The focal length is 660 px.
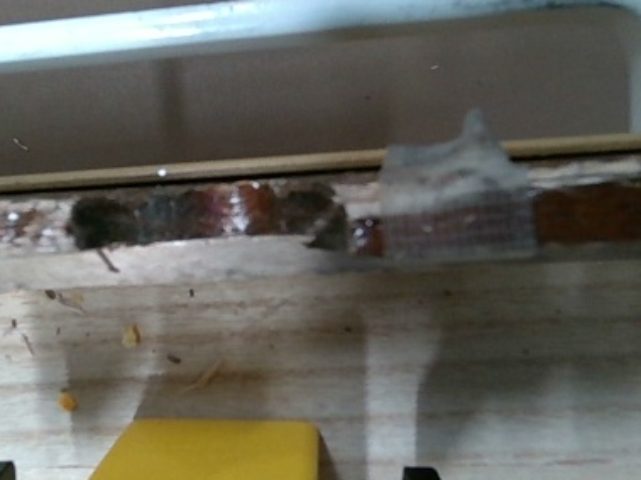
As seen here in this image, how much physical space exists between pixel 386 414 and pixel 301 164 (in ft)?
0.25

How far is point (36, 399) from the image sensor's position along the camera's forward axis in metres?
0.17

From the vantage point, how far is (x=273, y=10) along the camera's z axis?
12.7cm

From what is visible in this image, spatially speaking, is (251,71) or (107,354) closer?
(107,354)

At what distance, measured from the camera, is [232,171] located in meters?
0.12

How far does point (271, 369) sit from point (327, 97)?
131mm

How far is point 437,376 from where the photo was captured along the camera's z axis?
6.48 inches

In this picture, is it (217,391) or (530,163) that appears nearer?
(530,163)

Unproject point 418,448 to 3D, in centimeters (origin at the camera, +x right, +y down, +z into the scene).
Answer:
(2.4, 5.3, 16.8)

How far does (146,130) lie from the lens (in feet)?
0.87

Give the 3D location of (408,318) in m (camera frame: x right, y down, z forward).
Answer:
(0.021, 0.019, 0.163)

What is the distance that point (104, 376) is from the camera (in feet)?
0.55

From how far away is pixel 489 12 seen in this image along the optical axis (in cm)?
12.8

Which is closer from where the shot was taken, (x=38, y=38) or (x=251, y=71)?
(x=38, y=38)

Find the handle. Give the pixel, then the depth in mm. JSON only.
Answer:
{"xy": [256, 12], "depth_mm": 126}

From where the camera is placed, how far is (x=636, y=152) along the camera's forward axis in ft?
0.34

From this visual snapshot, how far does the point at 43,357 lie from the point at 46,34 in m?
0.09

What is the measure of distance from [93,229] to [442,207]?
52mm
